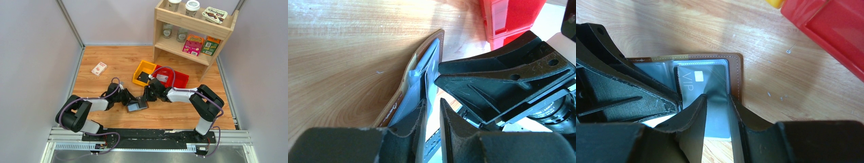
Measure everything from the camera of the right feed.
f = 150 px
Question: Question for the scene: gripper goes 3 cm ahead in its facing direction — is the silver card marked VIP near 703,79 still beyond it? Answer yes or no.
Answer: No

